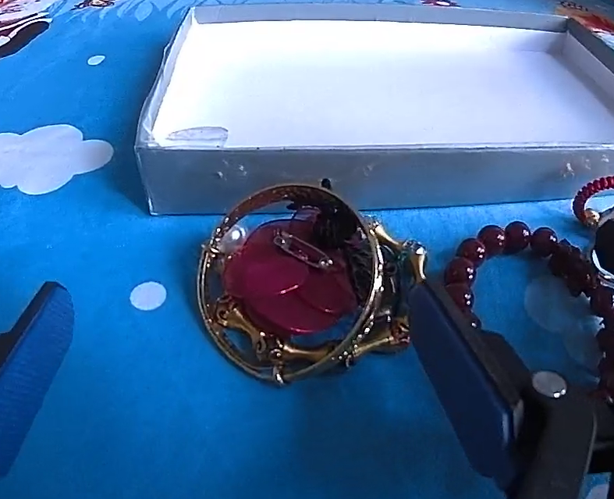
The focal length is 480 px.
The camera sees the spot at pixel (402, 206) at a depth of 195 mm.
Seen from the camera, the spot at pixel (345, 203) lies at a depth of 144 mm.
Behind the spot at pixel (325, 482), at a greater camera distance, sits the spot at pixel (118, 348), by 24 mm.
